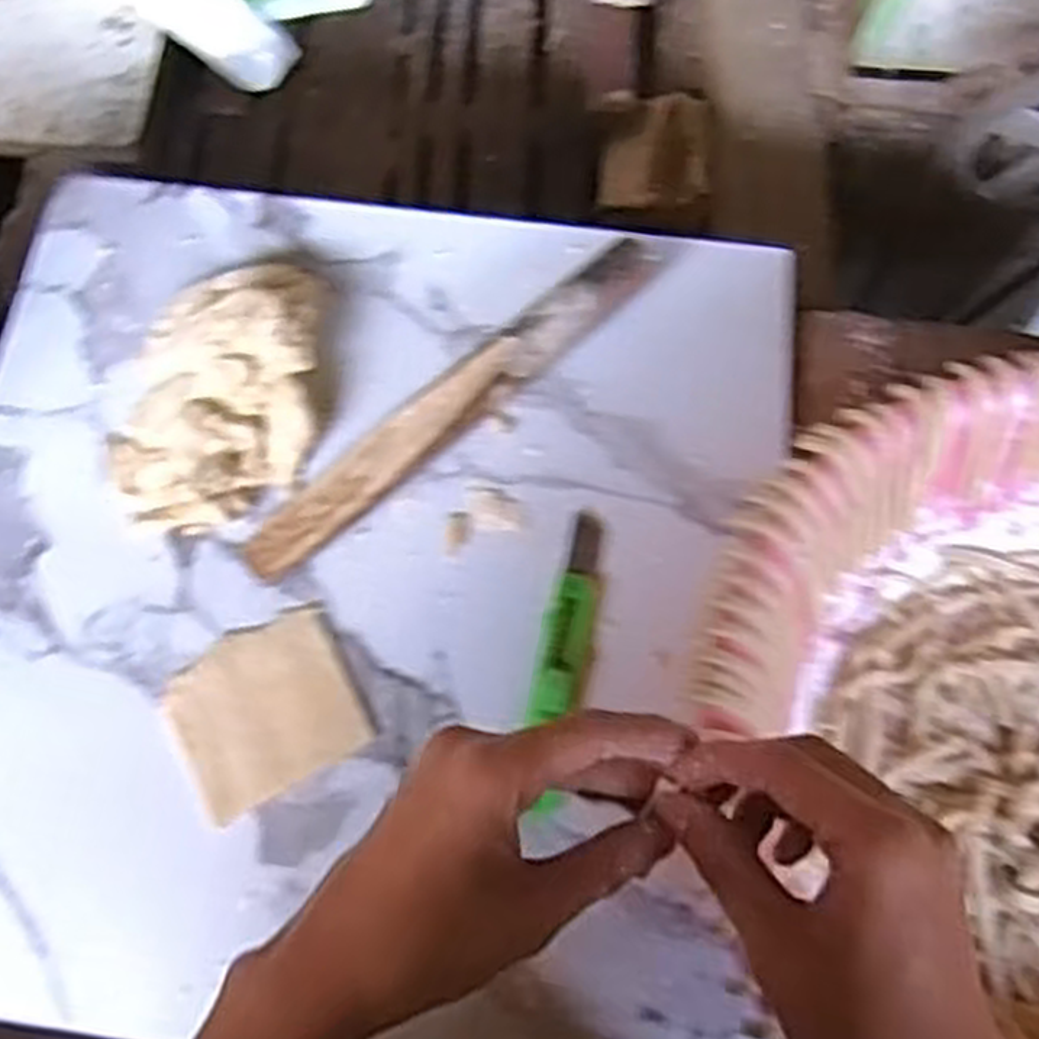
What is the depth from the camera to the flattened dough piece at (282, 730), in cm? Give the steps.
Edges: (178, 751), (351, 674)
True span parallel to the image plane ≈ 10.5 cm
Span in pixels = sqrt((351 - 178)^2 + (751 - 674)^2) = 189 px
Focal length ≈ 1160 px
Depth = focal length * true span / span in pixels = 1160 * 10.5 / 189 = 64.4 cm
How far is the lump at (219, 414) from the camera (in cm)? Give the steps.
Edges: (219, 272), (219, 531)
True span parallel to the image plane ≈ 15.7 cm
Span in pixels = 531 - 272 = 259 px
Depth = focal length * true span / span in pixels = 1160 * 15.7 / 259 = 70.3 cm
